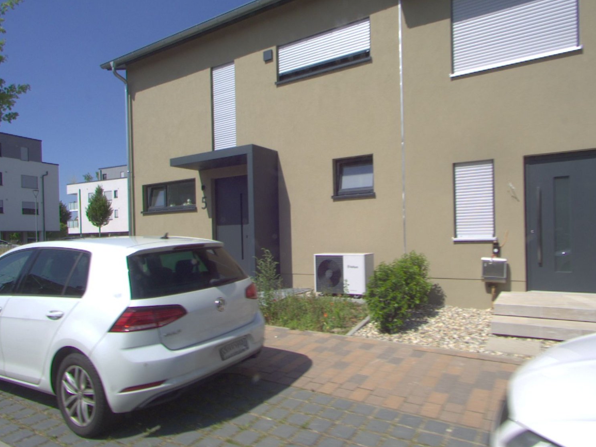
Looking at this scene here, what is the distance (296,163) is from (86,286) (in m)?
6.33

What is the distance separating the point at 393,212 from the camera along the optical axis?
25.0 ft

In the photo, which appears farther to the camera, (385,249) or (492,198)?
(385,249)

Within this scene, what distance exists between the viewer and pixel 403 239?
7.52 m

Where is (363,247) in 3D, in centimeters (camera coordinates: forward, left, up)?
(796, -135, -47)

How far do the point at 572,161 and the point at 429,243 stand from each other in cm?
258

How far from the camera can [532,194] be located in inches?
253

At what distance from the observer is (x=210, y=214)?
10.3m

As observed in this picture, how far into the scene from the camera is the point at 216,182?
10.4 metres

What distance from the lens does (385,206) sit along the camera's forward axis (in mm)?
7725

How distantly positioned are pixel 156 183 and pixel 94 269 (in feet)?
29.1

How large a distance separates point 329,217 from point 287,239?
1203 millimetres

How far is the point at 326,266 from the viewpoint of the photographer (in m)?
7.72

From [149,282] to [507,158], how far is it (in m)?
6.03

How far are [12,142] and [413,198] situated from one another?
50174 mm

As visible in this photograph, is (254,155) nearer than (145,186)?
Yes

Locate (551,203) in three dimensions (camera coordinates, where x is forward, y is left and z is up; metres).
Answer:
(6.27, -4.16, 0.31)

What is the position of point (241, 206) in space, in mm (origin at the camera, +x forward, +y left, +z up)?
(9952, 1415, 411)

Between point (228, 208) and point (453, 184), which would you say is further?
point (228, 208)

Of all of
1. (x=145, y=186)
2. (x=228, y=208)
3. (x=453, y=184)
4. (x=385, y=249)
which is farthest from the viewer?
(x=145, y=186)

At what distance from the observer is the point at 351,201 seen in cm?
813

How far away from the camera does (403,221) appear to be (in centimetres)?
751

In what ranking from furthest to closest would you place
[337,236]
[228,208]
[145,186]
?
[145,186], [228,208], [337,236]
